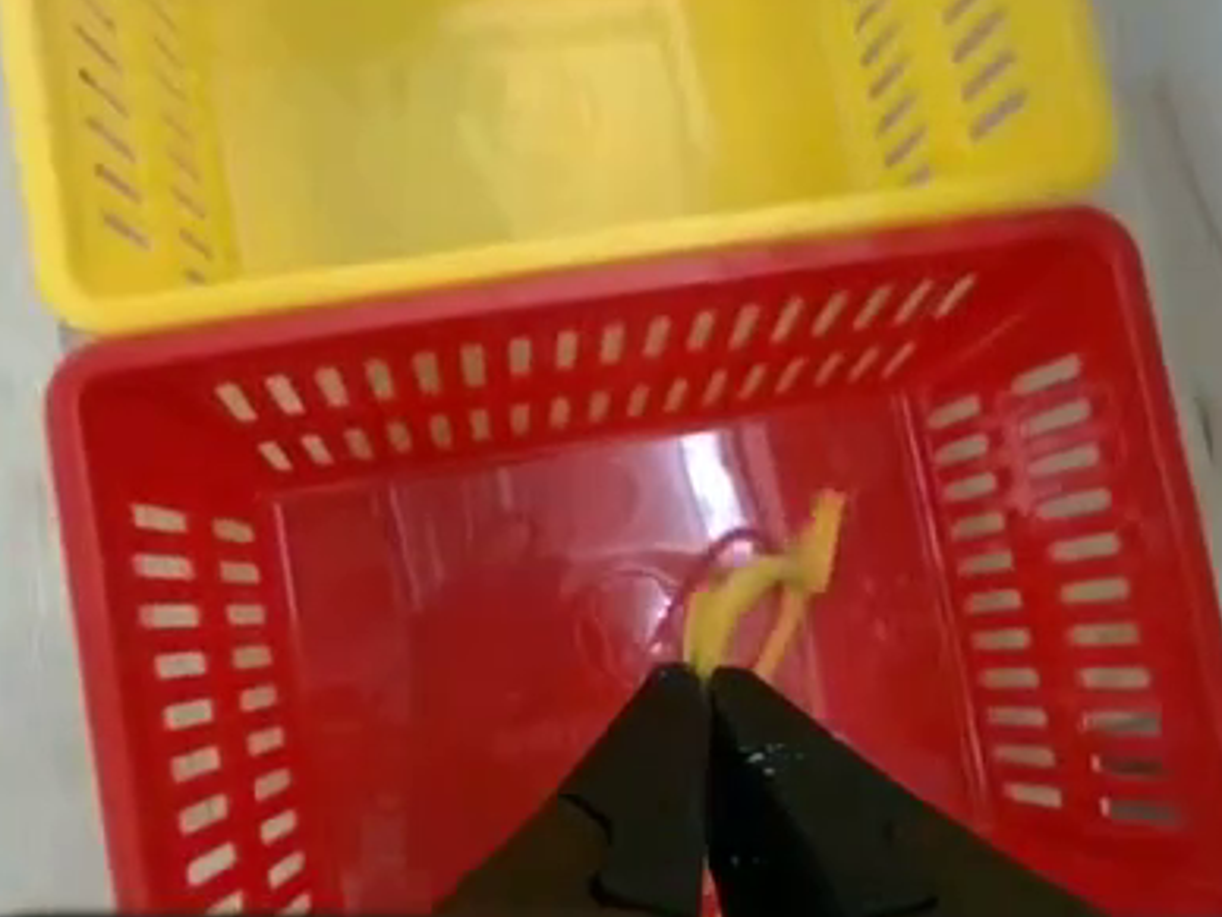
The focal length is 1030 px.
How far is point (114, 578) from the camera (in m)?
0.130
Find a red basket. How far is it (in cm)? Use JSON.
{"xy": [407, 493], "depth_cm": 18.7}
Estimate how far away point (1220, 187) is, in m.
0.217
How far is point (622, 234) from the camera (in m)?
0.140
